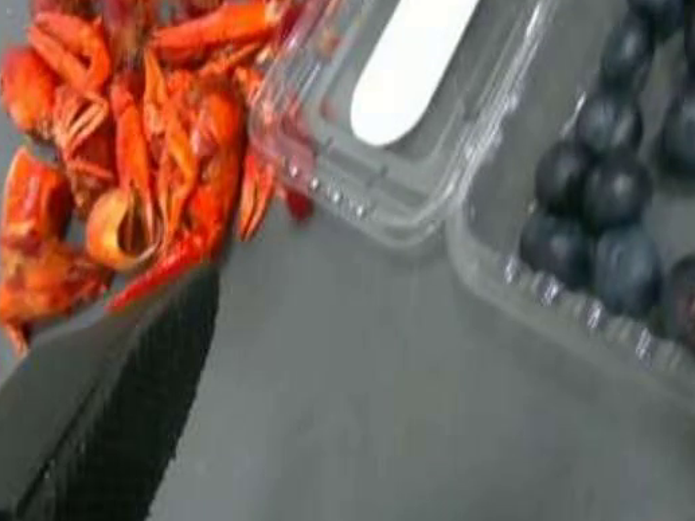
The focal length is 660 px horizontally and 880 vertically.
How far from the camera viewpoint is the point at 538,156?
19.4cm

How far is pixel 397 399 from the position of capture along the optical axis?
0.19 meters

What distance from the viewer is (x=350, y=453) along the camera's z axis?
0.20m

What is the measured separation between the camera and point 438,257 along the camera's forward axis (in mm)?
202

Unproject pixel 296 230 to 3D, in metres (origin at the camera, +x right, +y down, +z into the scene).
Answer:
(-0.017, -0.008, 0.237)

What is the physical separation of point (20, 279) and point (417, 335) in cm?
17.5

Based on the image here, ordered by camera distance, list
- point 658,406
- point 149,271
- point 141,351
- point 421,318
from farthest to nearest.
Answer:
point 149,271, point 421,318, point 658,406, point 141,351

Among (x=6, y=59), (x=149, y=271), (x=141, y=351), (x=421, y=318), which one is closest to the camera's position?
(x=141, y=351)

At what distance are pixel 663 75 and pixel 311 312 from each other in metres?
0.12

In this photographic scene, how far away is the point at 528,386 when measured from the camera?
6.77 inches

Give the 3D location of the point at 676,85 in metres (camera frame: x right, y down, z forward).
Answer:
(0.094, -0.038, 0.175)

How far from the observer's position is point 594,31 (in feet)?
0.65

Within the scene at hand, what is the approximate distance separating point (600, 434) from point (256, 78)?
0.555 feet

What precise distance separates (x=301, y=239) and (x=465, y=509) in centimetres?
9.7

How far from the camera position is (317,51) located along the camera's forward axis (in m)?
0.26

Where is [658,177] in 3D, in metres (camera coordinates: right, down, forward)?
(0.086, -0.017, 0.171)

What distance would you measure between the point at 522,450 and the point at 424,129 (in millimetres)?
92

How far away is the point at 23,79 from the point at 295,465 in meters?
0.22

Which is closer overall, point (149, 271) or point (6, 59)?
point (149, 271)

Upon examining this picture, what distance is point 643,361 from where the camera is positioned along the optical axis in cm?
15.4

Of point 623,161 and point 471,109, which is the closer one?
point 623,161

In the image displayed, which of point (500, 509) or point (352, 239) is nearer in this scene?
point (500, 509)

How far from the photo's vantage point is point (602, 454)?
15.6 centimetres
